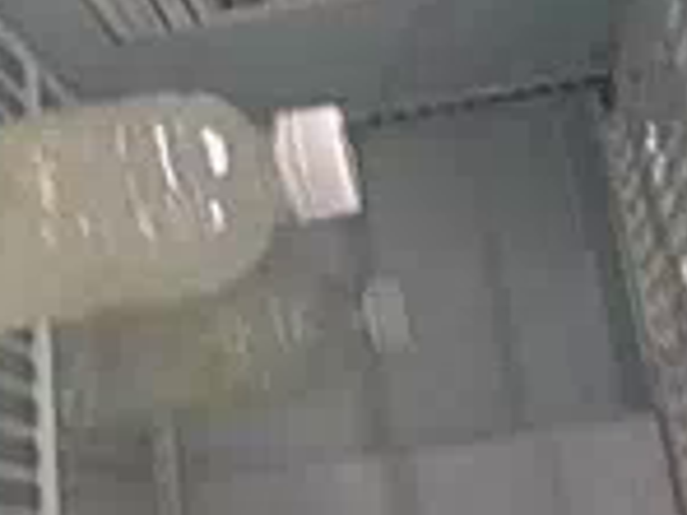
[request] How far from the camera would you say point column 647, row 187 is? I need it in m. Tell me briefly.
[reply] Looking through the camera, point column 647, row 187 is about 0.516 m away.
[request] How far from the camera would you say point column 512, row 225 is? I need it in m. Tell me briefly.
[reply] Looking through the camera, point column 512, row 225 is about 0.598 m away.
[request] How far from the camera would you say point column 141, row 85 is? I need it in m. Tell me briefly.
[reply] Looking through the camera, point column 141, row 85 is about 0.515 m away.
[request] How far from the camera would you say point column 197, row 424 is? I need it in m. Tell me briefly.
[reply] Looking through the camera, point column 197, row 424 is about 0.587 m away.
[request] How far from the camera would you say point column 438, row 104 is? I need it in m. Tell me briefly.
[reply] Looking through the camera, point column 438, row 104 is about 0.586 m away.
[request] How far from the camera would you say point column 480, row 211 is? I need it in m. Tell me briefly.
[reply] Looking through the camera, point column 480, row 211 is about 0.603 m away.
